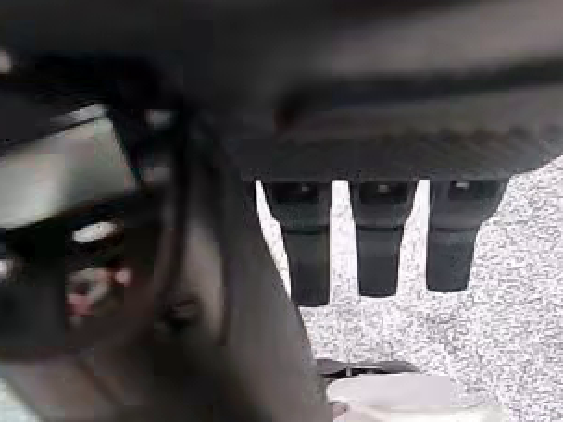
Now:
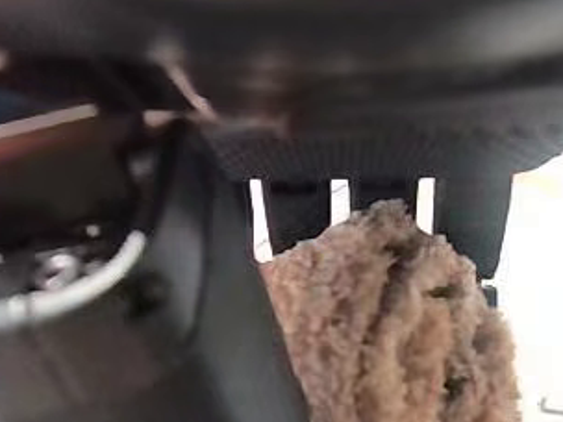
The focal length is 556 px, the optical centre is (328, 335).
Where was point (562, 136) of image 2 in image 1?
on the gripper
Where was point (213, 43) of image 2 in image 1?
on the gripper
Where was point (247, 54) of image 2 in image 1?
on the gripper
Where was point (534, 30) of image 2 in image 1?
on the gripper
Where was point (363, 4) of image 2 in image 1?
on the gripper
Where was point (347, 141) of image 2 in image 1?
on the gripper
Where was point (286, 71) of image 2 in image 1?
on the gripper
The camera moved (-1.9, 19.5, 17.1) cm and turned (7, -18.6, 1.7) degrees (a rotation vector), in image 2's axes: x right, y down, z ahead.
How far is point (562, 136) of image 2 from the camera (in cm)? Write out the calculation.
Match in image 1: it moves with the camera, so can't triangulate
Estimated depth ≈ 6.3 cm
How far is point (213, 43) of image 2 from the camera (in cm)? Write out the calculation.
Match in image 1: it moves with the camera, so can't triangulate
Estimated depth ≈ 4.8 cm
